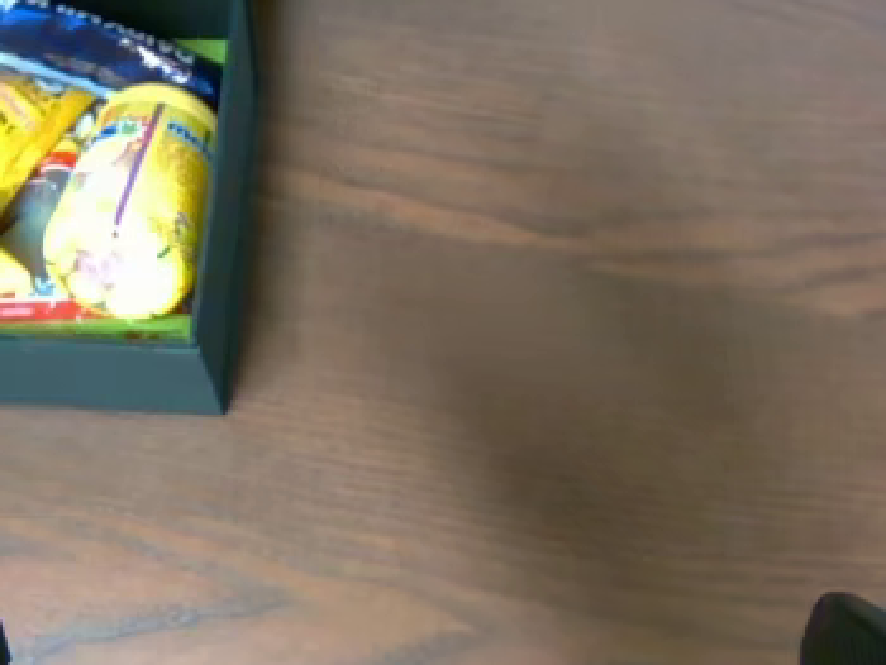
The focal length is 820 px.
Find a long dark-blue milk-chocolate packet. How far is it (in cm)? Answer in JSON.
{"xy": [49, 39], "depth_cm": 35.3}
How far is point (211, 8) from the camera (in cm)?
37.6
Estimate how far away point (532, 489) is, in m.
0.358
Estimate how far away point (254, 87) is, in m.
0.407
